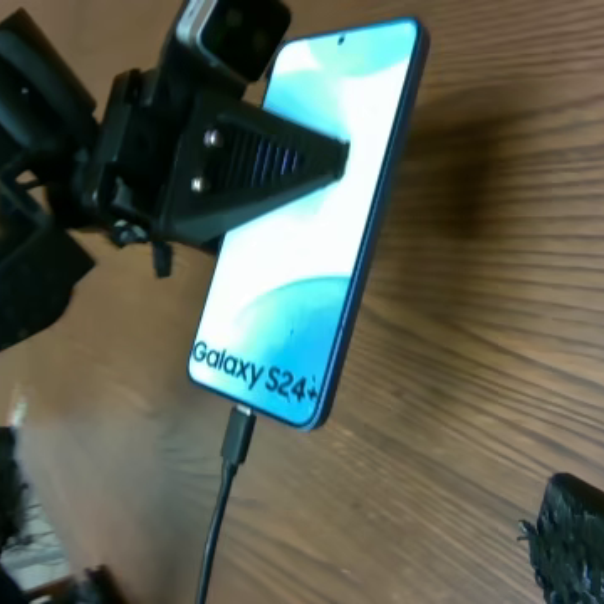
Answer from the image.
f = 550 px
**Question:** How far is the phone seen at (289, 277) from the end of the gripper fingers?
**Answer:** The fingertips are 12.6 cm from the phone seen at (289, 277).

